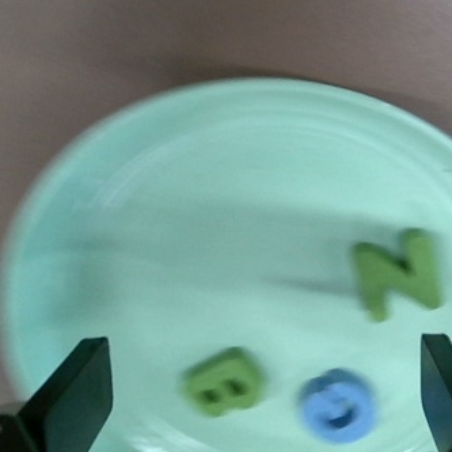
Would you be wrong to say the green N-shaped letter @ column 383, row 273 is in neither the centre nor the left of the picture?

no

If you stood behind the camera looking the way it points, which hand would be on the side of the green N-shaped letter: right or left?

right

